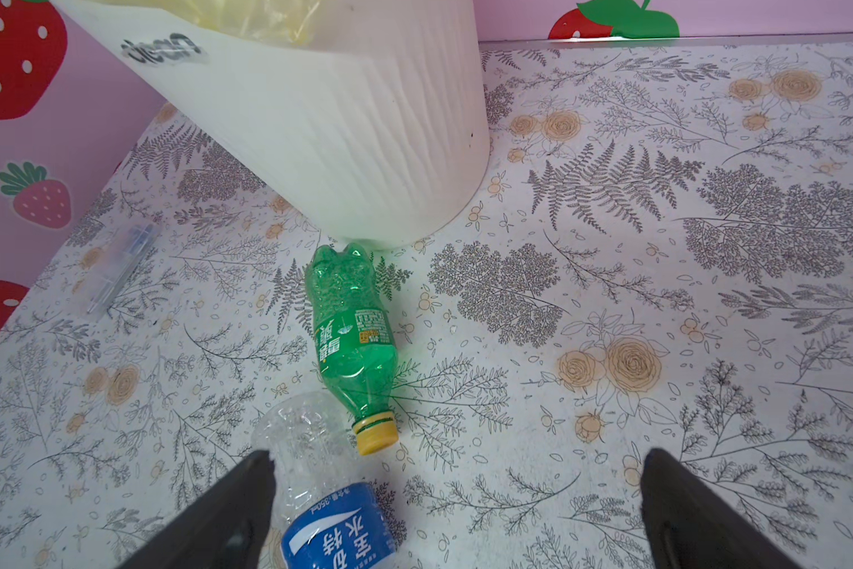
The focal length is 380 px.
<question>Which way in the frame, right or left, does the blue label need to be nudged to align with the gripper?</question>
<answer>right</answer>
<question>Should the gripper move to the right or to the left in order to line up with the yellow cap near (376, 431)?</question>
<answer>left</answer>
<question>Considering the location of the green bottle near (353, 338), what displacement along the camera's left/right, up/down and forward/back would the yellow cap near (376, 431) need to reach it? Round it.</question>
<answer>left by 2 centimetres, up by 6 centimetres, forward by 2 centimetres</answer>
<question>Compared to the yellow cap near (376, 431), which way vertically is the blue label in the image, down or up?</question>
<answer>down</answer>
